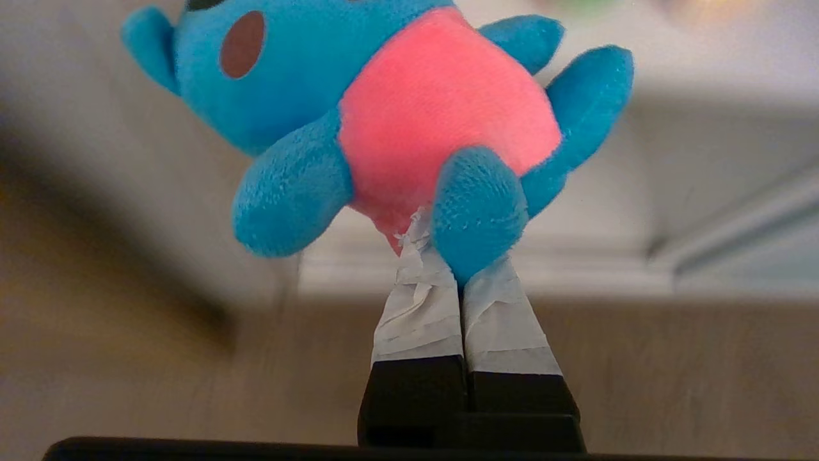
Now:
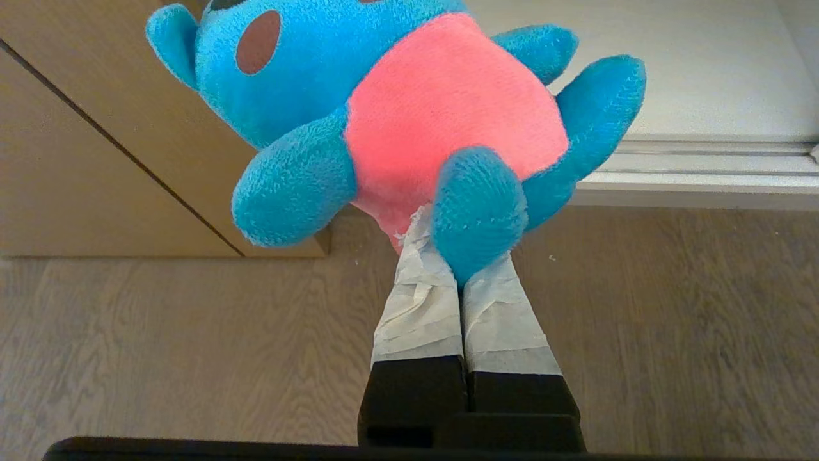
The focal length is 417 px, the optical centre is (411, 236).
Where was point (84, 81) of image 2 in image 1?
out of view
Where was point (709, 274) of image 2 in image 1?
[575, 361]
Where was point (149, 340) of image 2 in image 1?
out of view
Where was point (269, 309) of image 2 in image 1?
[170, 422]
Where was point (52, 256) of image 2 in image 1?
out of view
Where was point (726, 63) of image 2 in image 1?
[593, 171]
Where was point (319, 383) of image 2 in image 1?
out of view
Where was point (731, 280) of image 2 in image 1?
[591, 365]
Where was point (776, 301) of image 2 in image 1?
[623, 382]
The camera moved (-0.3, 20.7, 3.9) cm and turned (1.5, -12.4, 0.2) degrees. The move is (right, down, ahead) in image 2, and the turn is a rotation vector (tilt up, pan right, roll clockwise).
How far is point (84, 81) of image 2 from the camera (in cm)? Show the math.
Same point in image 1: out of view, so can't triangulate
Depth by eye: about 37.1 cm
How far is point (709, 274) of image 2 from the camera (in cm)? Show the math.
Same point in image 1: (575, 361)
Lens distortion: small
Without the rotation = (575, 361) rotated by (-1.5, 12.4, -0.2) degrees = (694, 388)
Shift in y = 388 - 274 = 114 px
Pixels from centre = 388 - 236 = 152 px
Depth = (focal length * move down - pixels from centre * move ahead) / shift = (417 * 20.7 - 152 * 3.9) / 114 = (8631.9 - 592.8) / 114 = 8039.1 / 114 = 70.5 cm
